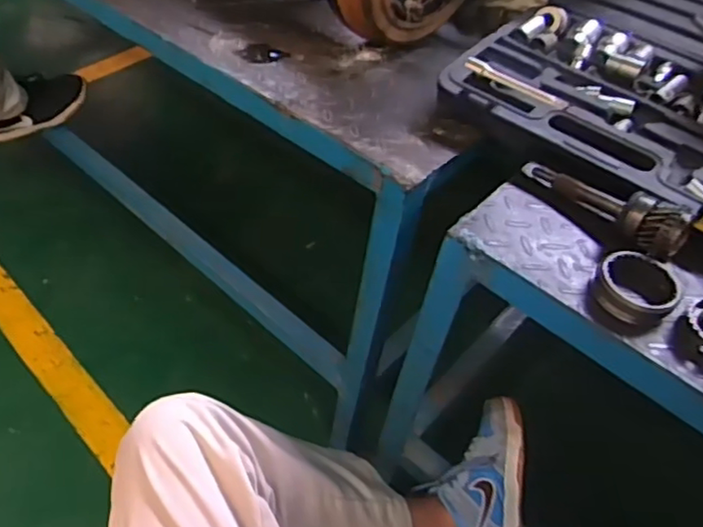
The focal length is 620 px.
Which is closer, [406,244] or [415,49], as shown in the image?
[406,244]

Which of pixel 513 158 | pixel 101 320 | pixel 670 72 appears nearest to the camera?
pixel 513 158

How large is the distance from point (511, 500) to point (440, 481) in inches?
3.59

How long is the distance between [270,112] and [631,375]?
482 millimetres

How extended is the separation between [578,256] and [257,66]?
0.457 meters

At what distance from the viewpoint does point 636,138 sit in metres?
0.706

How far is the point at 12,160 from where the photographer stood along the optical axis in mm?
1593

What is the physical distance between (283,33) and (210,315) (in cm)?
67.6

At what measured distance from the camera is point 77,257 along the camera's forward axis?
1447mm

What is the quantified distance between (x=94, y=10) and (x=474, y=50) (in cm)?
55.2

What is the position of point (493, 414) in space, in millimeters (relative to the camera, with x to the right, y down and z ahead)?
(196, 212, 912)

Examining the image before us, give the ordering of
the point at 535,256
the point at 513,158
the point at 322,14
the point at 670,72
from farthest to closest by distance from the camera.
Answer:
the point at 322,14, the point at 670,72, the point at 513,158, the point at 535,256

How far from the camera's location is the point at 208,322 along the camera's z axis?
1327 millimetres

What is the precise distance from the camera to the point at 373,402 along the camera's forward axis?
39.88 inches

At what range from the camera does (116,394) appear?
1215 mm

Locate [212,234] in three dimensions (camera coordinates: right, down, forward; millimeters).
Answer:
(-402, -84, 1760)

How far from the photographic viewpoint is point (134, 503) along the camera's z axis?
21.70 inches

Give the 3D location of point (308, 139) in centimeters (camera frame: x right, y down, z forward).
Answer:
(-5.3, -14.7, 74.2)

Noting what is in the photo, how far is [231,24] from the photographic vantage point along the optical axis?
0.891m

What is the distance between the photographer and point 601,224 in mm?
656

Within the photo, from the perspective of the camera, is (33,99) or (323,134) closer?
(323,134)

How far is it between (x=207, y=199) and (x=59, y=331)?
1.917 ft

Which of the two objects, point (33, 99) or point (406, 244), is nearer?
point (406, 244)
